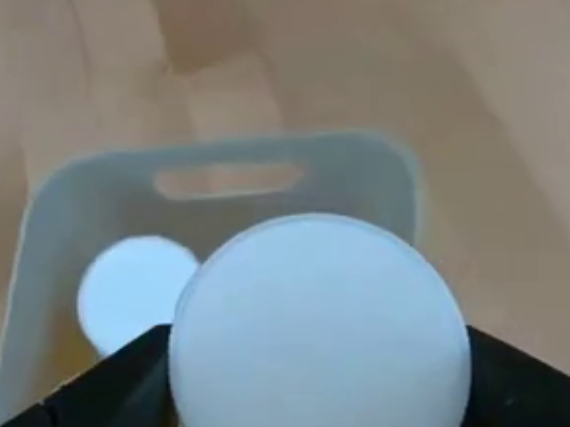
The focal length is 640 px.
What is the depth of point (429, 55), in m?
0.316
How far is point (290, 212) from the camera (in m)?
0.247
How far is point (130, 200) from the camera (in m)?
0.244
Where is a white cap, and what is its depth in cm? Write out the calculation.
Location: (320, 345)
Edges: (169, 365), (469, 365)
Span in pixels = 469 - 169 = 300 px
Real span ~ 4.2 cm
Depth = focal length * real span / span in pixels = 640 * 4.2 / 300 = 9.0 cm
